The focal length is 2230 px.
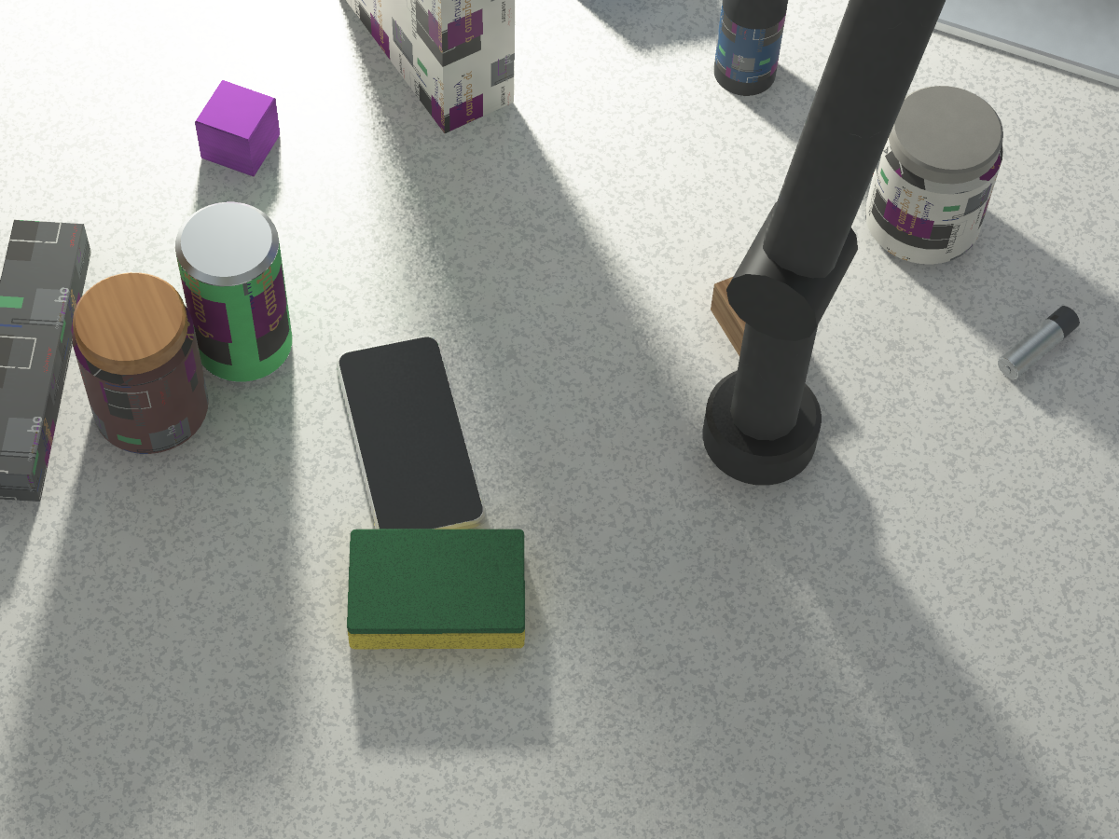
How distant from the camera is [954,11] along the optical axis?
1.687 m

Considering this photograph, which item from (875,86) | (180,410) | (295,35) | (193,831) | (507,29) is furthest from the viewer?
(295,35)

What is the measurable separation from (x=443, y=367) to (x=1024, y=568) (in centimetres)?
40.8

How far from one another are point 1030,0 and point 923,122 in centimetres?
24.8

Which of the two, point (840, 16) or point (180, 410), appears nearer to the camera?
point (180, 410)

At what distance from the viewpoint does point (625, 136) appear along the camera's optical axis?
1.631 metres

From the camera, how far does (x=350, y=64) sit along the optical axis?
1660mm

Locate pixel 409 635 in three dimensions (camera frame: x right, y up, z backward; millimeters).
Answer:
(-93, -135, -1393)

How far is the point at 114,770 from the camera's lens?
4.472ft

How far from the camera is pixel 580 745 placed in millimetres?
1380

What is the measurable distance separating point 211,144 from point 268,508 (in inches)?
11.43

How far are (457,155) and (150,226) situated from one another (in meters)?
0.226

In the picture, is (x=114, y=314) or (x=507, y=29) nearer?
(x=114, y=314)

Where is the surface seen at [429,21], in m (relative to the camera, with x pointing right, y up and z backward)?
(-0.090, 0.275, -1.545)

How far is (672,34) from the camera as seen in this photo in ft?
5.522

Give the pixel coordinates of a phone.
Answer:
[410, 436]

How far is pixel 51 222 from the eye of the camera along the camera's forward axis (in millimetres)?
1535

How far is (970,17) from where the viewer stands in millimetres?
1684
